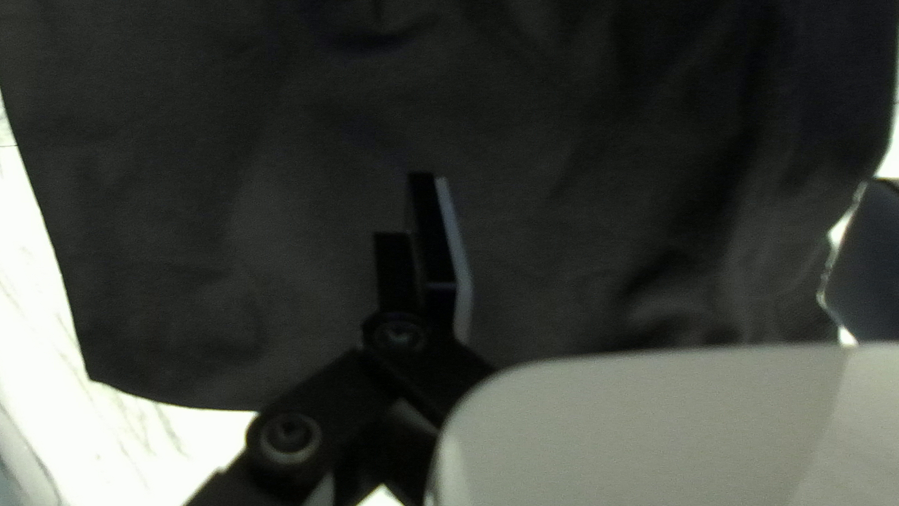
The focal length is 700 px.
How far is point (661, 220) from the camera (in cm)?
21.5
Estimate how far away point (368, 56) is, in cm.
24.5
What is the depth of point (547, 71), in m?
0.217
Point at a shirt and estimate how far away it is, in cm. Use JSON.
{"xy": [525, 73], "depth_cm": 22.0}
